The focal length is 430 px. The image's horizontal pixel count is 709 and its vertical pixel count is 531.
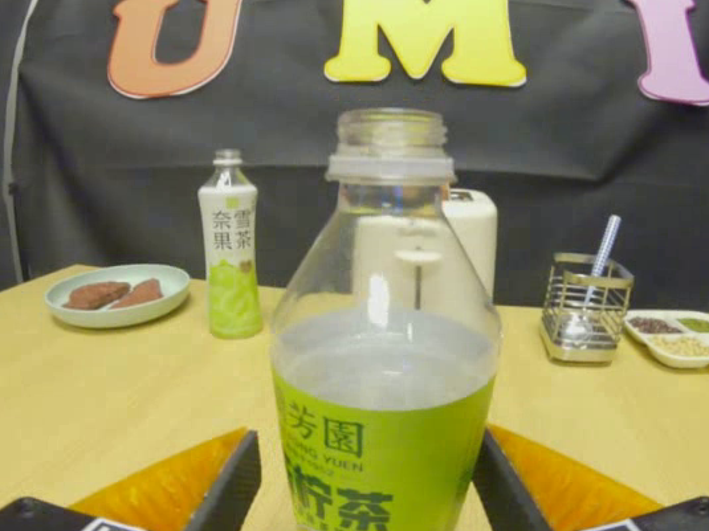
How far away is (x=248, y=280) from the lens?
45.5 centimetres

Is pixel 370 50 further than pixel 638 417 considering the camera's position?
Yes

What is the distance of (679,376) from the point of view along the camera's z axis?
32.7 centimetres

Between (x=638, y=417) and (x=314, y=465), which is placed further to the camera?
(x=638, y=417)

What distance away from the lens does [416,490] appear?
0.11 metres

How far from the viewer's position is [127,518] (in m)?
0.08

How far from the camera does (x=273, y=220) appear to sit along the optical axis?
692mm

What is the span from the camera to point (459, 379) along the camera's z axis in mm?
104

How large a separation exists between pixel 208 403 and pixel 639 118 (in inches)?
29.26

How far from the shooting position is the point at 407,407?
0.328ft

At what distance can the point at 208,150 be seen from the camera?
67.9cm

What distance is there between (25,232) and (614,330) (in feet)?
3.68

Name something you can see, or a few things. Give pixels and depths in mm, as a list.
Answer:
- juice bottle (384, 405): 100 mm

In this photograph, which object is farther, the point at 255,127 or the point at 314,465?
the point at 255,127

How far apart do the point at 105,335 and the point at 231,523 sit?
0.45 m

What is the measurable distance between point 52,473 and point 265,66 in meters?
0.70

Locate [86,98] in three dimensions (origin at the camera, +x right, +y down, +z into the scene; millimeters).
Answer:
(-553, -390, 679)

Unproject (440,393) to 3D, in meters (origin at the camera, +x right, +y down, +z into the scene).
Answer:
(0.022, 0.037, 0.102)
